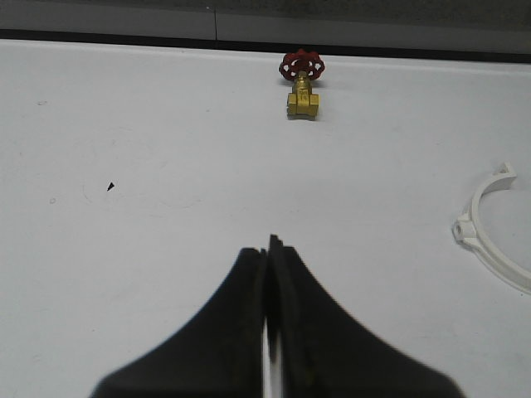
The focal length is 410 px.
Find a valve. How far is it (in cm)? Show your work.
Location: (301, 66)
Edge pixels: (298, 113), (302, 50)
Size in pixels = sqrt((302 - 298)^2 + (113 - 50)^2) = 63 px
Real size: about 7.3 cm
Distance = focal length * real size / size in pixels = 410 * 7.3 / 63 = 47.5 cm
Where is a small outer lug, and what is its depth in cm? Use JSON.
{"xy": [469, 231], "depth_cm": 35.8}
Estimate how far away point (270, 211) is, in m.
0.378
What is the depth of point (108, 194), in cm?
38.2
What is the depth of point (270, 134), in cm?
44.0
